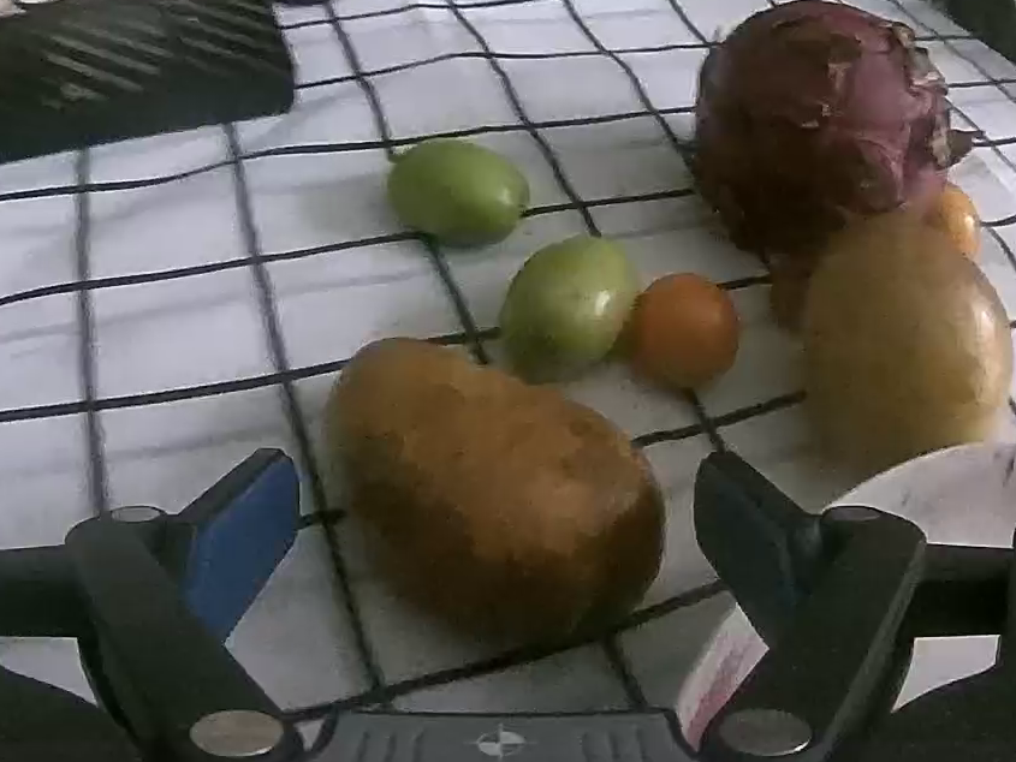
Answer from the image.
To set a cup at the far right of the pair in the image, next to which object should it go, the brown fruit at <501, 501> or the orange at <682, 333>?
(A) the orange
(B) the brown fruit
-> (A)
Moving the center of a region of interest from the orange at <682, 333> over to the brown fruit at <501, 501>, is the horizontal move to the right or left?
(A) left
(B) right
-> (A)
